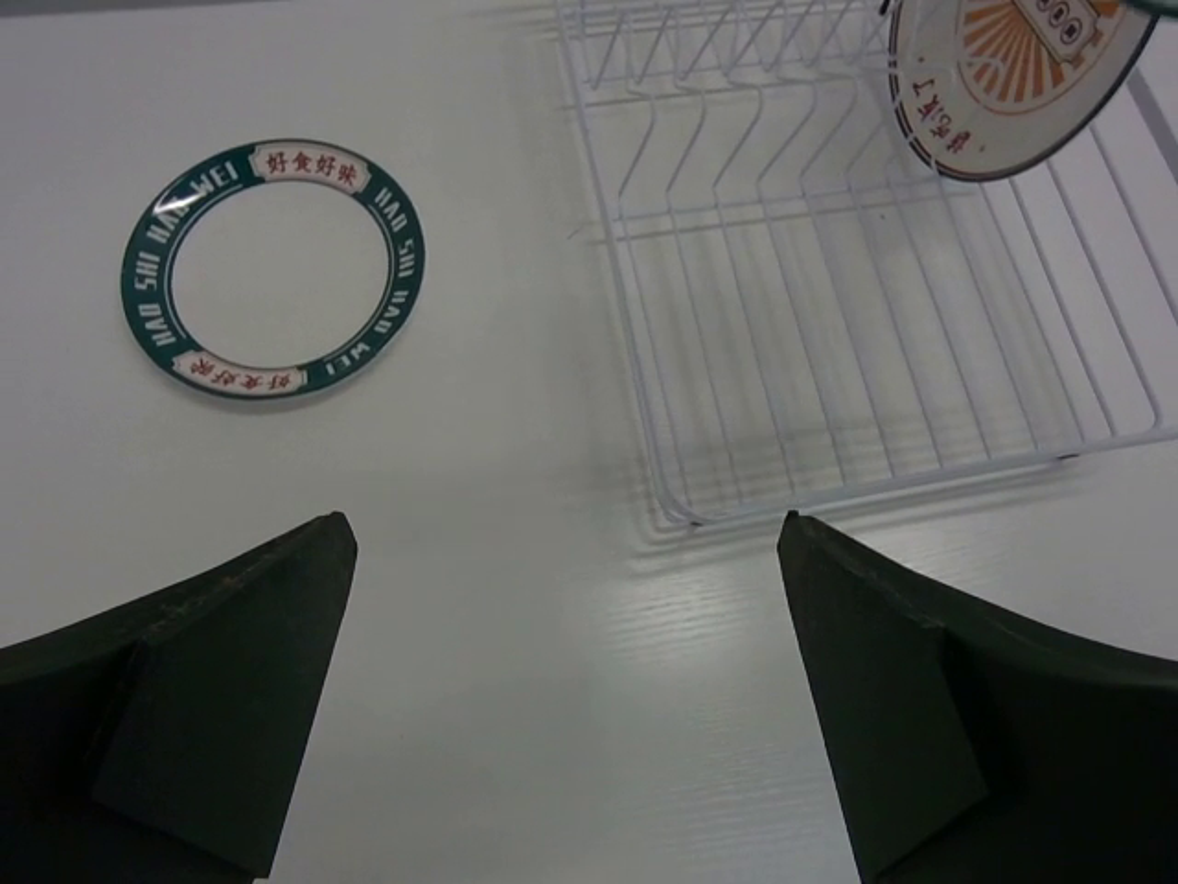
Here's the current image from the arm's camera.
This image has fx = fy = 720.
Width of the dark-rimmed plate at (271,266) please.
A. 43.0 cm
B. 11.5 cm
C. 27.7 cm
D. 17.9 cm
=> D
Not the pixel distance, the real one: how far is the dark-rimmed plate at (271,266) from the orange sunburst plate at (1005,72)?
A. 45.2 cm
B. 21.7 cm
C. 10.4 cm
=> A
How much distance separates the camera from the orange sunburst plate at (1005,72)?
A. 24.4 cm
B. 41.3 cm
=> B
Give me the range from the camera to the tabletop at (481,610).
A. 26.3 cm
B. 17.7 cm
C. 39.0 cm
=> C
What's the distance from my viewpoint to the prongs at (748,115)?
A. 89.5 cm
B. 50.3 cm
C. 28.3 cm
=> B
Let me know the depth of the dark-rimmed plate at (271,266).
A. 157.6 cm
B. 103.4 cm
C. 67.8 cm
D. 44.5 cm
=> D
